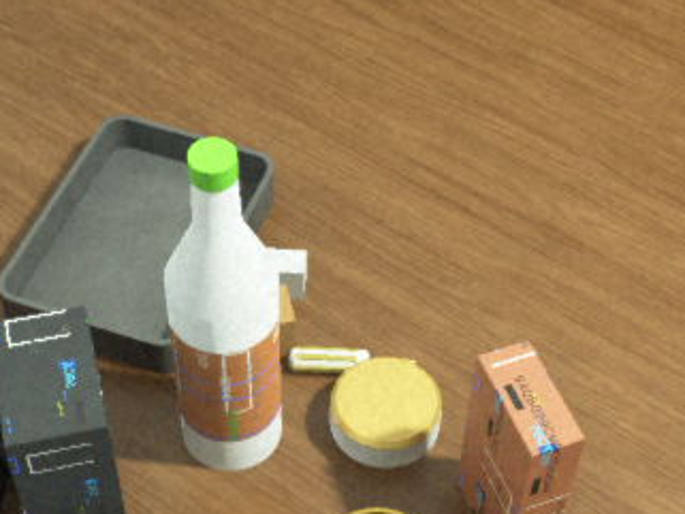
How far away does the surface at (x=103, y=150) sit from the point where this was shot? (in centimetres)
=> 124cm
Which object, the surface at (x=455, y=498) or the surface at (x=41, y=37), has more distance to the camera?
=> the surface at (x=41, y=37)
What depth would a depth sensor at the camera report for the tray at pixel (x=122, y=237)? (in centimetres)
=> 120cm
I'd like to know the distance between the surface at (x=41, y=37) and the tray at pixel (x=122, y=237). (in centimetres)
=> 27cm
